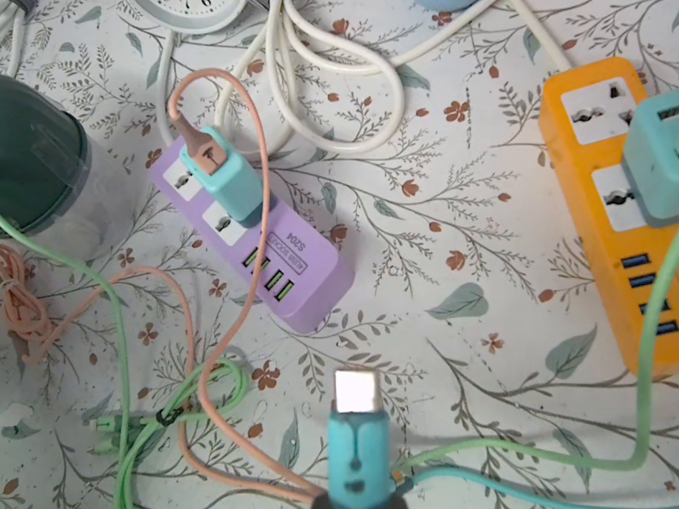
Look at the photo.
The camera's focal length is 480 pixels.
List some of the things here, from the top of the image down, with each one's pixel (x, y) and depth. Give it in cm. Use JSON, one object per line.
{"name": "teal charger adapter", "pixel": [236, 185], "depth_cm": 26.2}
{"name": "purple power strip", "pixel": [305, 277], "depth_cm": 27.3}

